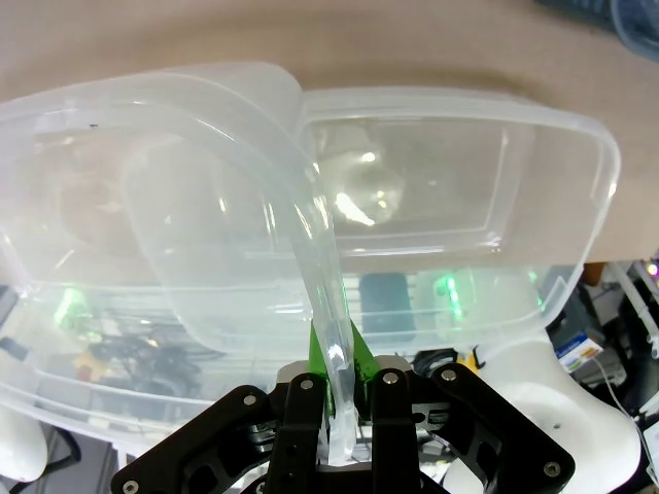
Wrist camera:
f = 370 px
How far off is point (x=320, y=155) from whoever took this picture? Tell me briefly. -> Close to 11.9 inches.
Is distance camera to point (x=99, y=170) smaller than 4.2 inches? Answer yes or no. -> No.
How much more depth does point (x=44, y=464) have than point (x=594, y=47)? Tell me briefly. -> The gap is 6.9 inches.
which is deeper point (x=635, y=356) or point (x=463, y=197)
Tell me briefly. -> It's point (x=635, y=356).
